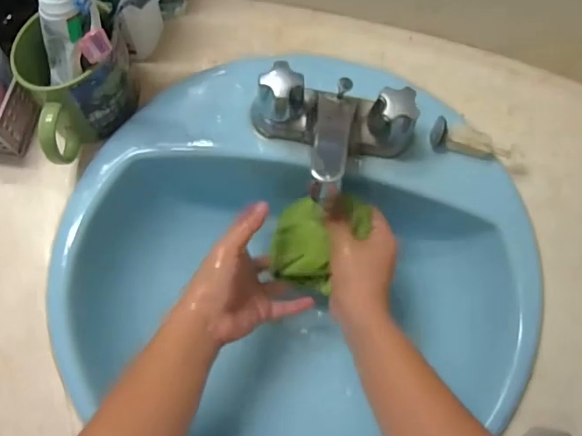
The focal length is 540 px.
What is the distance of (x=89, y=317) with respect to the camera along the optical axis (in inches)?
18.14

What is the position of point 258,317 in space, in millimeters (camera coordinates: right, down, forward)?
(-29, 89, 478)

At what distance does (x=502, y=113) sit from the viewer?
54.8 cm

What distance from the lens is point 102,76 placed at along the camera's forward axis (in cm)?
43.8

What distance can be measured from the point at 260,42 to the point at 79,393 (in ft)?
1.31

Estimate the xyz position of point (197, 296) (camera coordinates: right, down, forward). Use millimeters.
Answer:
(-77, 63, 433)

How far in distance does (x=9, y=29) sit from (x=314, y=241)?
374 millimetres

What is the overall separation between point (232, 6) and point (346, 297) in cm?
35.5

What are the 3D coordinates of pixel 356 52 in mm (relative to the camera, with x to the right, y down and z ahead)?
(70, -181, 564)

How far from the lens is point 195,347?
0.41m

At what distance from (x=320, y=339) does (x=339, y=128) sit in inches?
9.63

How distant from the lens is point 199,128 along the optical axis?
514 millimetres

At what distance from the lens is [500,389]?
450mm

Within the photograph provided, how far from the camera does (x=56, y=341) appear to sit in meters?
0.45

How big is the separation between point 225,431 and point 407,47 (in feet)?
1.46

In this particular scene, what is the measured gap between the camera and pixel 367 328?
0.42 metres

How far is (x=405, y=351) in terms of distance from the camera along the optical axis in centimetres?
40.7
